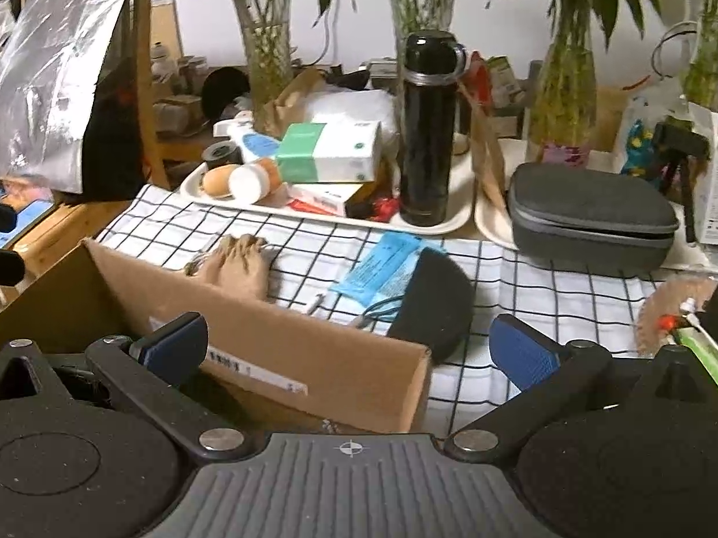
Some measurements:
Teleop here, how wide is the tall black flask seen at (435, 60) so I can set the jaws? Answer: I'd put it at 6.2 centimetres.
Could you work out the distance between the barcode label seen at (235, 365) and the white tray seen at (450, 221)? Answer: I'd say 37.0 centimetres.
